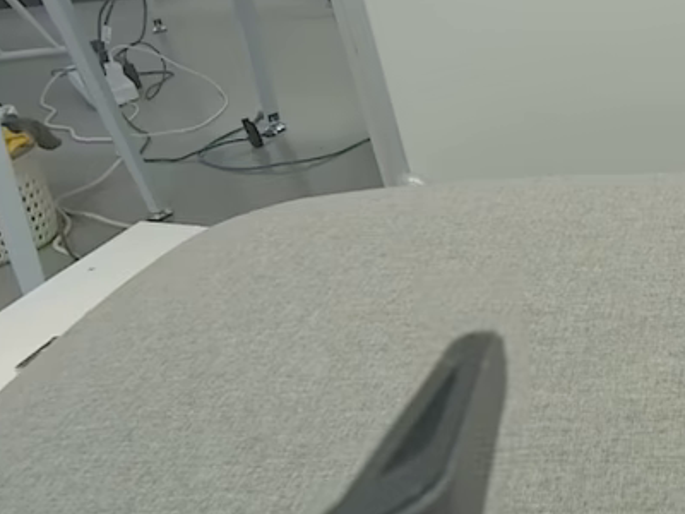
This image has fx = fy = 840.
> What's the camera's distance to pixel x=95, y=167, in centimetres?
183.9 centimetres
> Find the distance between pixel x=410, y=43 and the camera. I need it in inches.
28.8 inches
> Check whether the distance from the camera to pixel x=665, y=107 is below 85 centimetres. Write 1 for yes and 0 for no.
1
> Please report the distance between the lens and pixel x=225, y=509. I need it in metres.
0.299 metres
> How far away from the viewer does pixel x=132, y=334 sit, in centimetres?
44.2 centimetres
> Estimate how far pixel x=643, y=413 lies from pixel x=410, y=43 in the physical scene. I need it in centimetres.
52.4 centimetres
